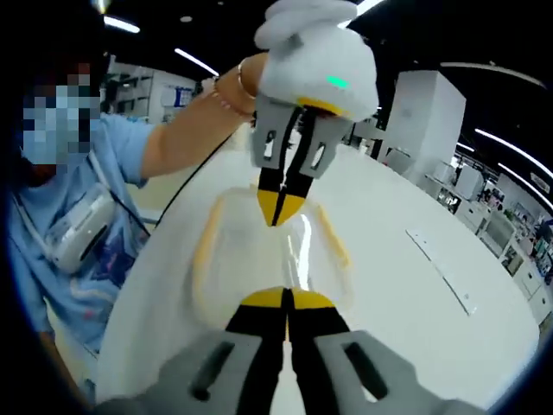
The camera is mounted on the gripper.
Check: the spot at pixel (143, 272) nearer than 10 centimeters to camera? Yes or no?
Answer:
No.
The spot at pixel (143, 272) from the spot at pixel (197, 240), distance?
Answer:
Roughly 100 millimeters.
